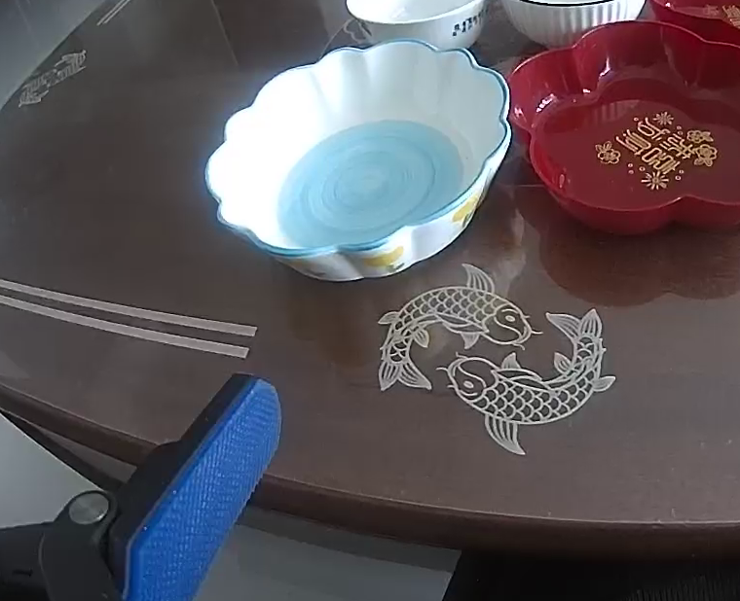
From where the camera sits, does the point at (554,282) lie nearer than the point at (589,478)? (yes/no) No.
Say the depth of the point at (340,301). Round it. 13 inches.
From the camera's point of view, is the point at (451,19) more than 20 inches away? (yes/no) No.
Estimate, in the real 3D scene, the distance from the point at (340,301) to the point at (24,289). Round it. 10 inches.
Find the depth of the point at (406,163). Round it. 14 inches.
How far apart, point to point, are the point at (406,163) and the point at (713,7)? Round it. 12 inches.
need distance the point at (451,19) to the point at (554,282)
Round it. 8 inches.
